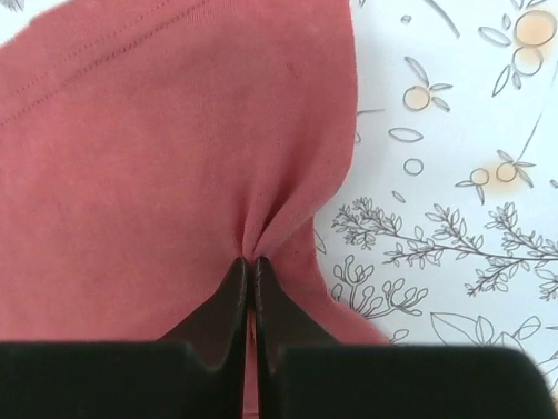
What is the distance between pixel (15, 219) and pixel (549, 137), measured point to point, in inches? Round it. 7 in
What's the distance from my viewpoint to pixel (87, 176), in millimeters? 150 mm
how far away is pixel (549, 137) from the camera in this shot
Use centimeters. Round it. 15 cm
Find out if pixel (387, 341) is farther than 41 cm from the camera nope
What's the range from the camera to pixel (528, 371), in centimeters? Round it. 3 cm
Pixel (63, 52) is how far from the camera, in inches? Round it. 6 in
